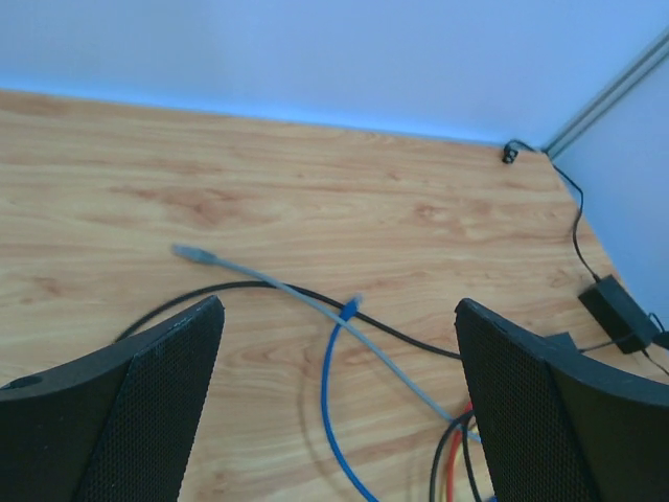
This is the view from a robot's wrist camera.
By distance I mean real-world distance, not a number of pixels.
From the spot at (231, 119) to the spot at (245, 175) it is 0.096 meters.
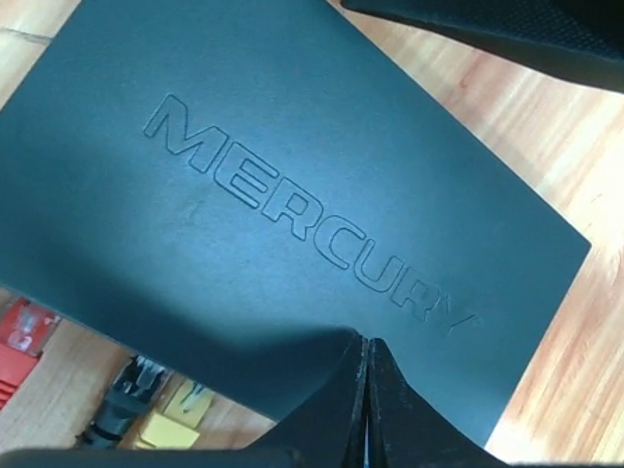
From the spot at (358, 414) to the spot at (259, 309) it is 0.052 meters.
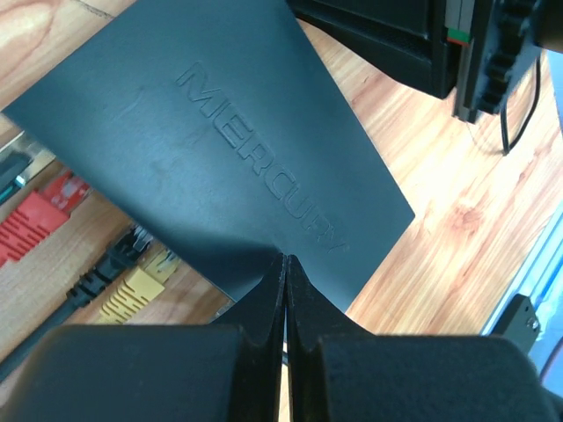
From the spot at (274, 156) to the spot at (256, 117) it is 0.017 meters.
